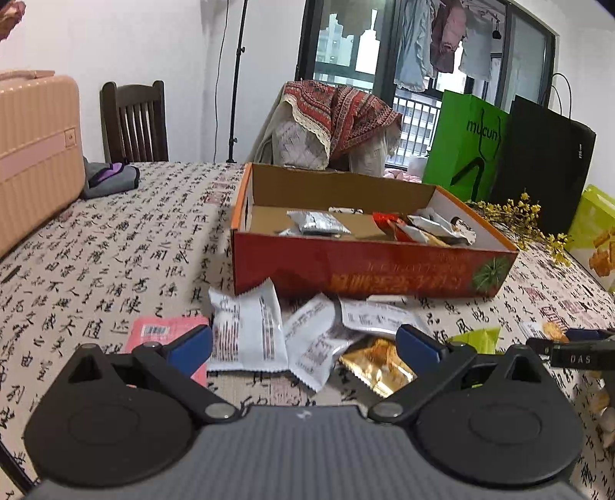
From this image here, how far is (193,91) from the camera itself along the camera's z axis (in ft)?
4.560

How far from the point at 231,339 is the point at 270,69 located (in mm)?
1811

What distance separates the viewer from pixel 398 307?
0.284 metres

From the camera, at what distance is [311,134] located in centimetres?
106.3

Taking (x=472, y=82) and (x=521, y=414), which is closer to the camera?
(x=521, y=414)

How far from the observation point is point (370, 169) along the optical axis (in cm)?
126.8

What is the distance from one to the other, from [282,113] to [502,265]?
42.46 inches

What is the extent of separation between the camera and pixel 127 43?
0.613 meters

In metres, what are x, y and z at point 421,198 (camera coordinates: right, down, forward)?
(0.206, -0.103, 0.477)

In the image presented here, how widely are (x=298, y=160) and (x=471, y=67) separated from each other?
2.651 metres

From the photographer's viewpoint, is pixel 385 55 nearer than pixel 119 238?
No

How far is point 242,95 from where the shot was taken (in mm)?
1514

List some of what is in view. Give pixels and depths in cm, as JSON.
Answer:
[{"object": "box", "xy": [369, 269], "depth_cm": 26.2}]

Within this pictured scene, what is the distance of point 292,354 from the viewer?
8.32 inches

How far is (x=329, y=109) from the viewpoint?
1076mm

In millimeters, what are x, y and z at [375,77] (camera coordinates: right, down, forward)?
(514, -1307, 1763)

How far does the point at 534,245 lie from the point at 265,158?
104.0 centimetres
